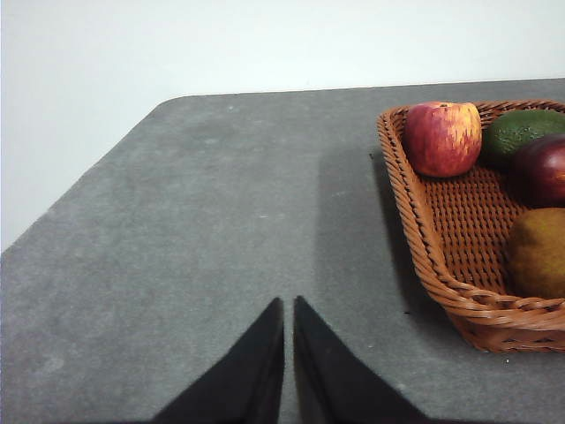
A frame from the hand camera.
[request] what depth is the golden fruit at (538, 252) at
No need to be exact.
[reply] 250mm
[request] Depth reading at the basket at (415, 238)? No need to be exact.
[reply] 237mm
[request] So which is further, the apple at (443, 138) or the surface at (152, 392)?
[reply] the apple at (443, 138)
[request] Let me know the depth of the green fruit at (521, 130). No need to be exact.
[reply] 362mm
[request] Need to know how much deeper the dark red fruit at (543, 168) is than the surface at (296, 334). No need to be exact.
[reply] 206mm
[request] Looking at this photo, what's the depth of the surface at (317, 109)? No need to be exact.
[reply] 633mm
